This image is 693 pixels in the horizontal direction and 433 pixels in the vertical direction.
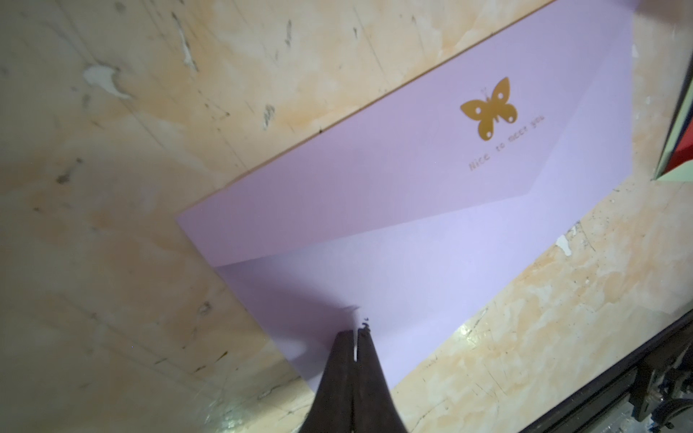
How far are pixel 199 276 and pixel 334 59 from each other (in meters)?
0.07

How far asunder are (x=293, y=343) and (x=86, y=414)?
59 millimetres

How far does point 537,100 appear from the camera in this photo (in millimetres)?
109

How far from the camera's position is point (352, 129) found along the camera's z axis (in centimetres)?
8.1

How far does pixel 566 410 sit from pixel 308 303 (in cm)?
25.1

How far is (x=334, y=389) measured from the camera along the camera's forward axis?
0.07 metres

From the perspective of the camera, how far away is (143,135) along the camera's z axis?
0.200 feet

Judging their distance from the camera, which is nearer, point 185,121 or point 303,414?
point 185,121

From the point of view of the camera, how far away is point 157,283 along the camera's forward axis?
6.9 centimetres

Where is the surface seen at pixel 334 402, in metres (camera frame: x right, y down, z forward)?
(-0.004, 0.046, 0.062)

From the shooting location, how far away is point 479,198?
10.8 cm

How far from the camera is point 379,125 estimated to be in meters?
0.08

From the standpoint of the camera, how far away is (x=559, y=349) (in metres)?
0.17

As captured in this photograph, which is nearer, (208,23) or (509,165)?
(208,23)

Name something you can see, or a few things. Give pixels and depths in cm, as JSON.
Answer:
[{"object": "lilac envelope", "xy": [412, 188], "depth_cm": 9.4}]

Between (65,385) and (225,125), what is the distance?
79 mm

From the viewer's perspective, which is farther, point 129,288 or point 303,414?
point 303,414

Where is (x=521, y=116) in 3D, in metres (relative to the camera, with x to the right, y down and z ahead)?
(0.076, -0.038, 0.107)
